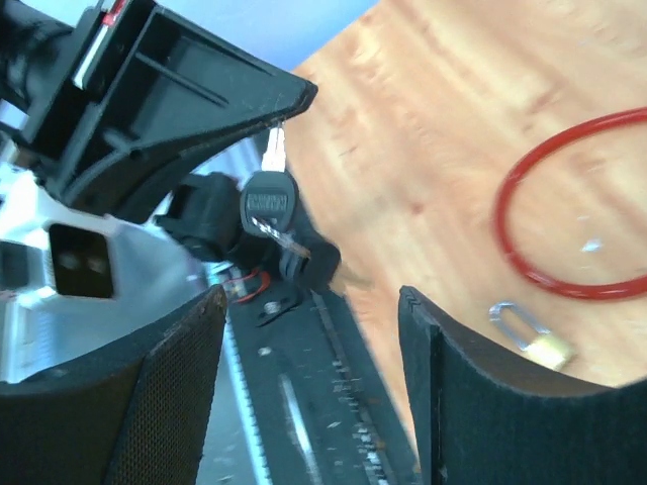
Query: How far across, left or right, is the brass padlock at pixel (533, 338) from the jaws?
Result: Measured left/right from the fingertips, the brass padlock at pixel (533, 338) sits 0.181 m to the right.
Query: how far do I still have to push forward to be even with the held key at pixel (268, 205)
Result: The approach depth from the fingertips to the held key at pixel (268, 205) is about 0.048 m.
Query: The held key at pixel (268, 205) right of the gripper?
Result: No
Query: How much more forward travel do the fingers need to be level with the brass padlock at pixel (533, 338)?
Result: For the fingertips to be even with the brass padlock at pixel (533, 338), the arm must advance 0.097 m.
